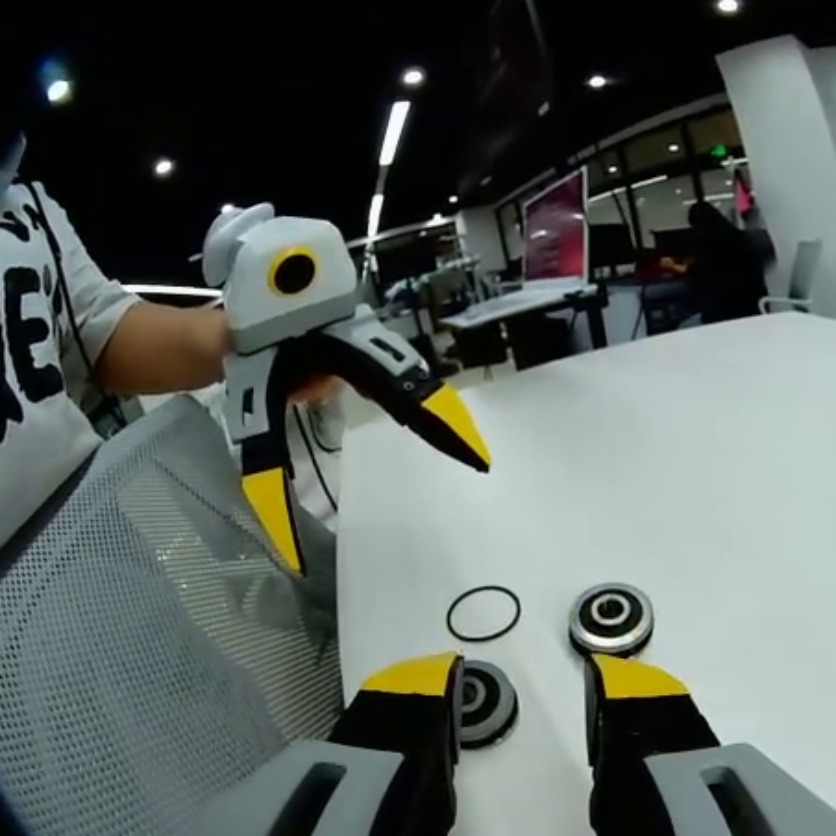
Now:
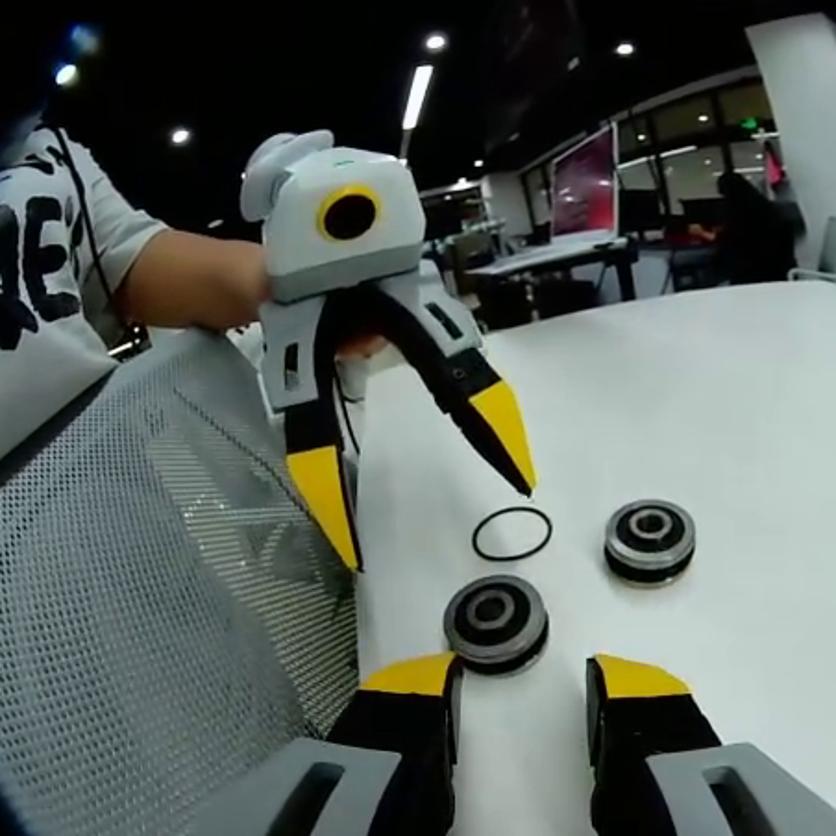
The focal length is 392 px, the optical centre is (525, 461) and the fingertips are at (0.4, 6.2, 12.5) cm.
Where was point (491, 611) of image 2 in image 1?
[467, 694]
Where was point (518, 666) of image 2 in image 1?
[493, 741]
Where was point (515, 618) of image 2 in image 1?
[487, 701]
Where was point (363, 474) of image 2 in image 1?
[344, 532]
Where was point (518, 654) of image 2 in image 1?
[491, 733]
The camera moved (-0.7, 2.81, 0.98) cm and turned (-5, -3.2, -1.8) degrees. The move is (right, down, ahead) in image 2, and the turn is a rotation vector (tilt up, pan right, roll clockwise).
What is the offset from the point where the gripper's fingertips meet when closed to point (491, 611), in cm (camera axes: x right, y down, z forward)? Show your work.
Same point in image 1: (467, 694)
Lens distortion: too large to triangulate
Estimated depth ≈ 14.7 cm
Right of the camera ≈ -1.3 cm
Down from the camera ≈ 5.9 cm
From the fingertips = (right, down, depth) - fingertips = (-1.3, 5.9, 14.7) - (0.4, 6.2, 12.5) = (-1.7, -0.3, 2.2) cm
If I closed now, would that point be between the fingertips? no
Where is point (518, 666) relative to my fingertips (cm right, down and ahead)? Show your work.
Same point in image 1: (493, 741)
Lens distortion: too large to triangulate
Estimated depth ≈ 13.5 cm
Right of the camera ≈ -0.2 cm
Down from the camera ≈ 7.8 cm
From the fingertips = (right, down, depth) - fingertips = (-0.2, 7.8, 13.5) - (0.4, 6.2, 12.5) = (-0.6, 1.6, 1.0) cm
If I closed now, would that point be between the fingertips? maybe
